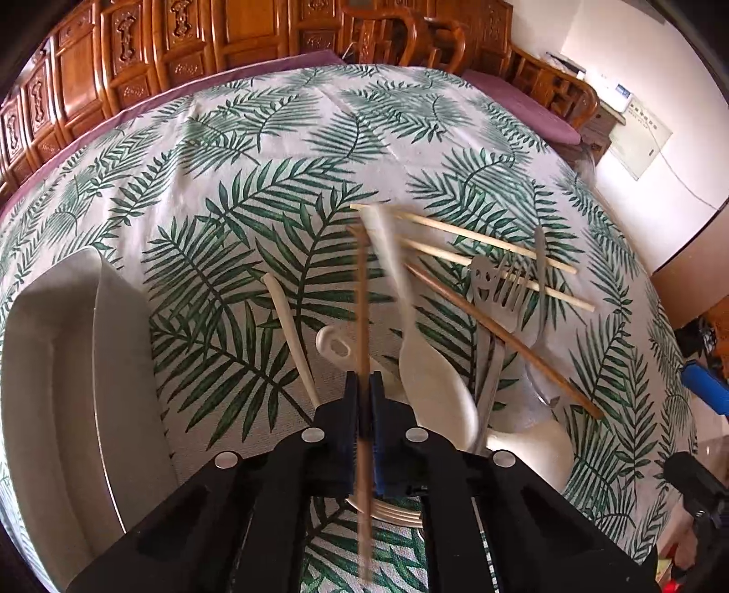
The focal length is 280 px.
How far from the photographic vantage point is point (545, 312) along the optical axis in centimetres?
17.0

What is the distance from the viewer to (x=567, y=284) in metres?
0.185

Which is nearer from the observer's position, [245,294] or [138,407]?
[138,407]

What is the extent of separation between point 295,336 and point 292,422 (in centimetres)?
4.4

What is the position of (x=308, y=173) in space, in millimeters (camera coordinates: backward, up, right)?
(-200, 108, -44)

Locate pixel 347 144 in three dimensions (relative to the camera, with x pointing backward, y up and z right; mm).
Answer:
(-225, 152, -15)

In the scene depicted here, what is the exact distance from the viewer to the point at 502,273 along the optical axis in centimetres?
17.8

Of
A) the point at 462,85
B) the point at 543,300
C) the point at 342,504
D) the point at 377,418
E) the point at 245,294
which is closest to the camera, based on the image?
the point at 377,418

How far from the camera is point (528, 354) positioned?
5.97 inches

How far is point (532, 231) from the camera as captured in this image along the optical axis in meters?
0.205

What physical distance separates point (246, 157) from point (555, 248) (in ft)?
0.930

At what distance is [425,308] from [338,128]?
205 millimetres

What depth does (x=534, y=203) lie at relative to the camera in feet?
0.734

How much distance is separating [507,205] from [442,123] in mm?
144

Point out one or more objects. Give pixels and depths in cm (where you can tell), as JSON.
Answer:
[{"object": "desk", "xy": [318, 136], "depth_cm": 22.6}, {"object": "steel fork", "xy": [496, 297], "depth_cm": 16.8}, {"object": "grey metal tray", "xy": [59, 365]}]

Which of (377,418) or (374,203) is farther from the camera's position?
(374,203)

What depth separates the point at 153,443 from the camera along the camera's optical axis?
95mm

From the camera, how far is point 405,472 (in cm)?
6.8
